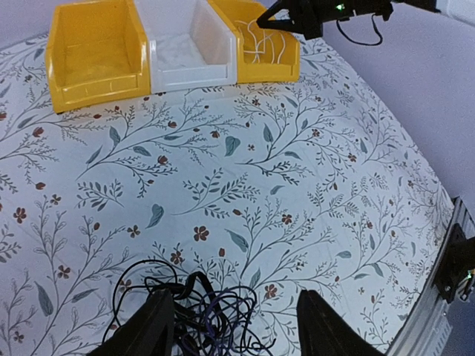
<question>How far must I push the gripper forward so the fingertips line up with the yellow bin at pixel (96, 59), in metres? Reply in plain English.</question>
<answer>Something like 0.294 m.</answer>
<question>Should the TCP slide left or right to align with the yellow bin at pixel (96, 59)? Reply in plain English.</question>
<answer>For the yellow bin at pixel (96, 59), it's left.</answer>
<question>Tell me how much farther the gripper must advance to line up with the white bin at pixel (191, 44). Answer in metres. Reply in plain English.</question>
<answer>It's 0.387 m.</answer>
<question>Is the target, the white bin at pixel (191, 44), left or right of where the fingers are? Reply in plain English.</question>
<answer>Left, no doubt.</answer>
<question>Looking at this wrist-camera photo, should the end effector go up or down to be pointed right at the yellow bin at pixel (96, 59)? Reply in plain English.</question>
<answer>Up from the camera's view.</answer>
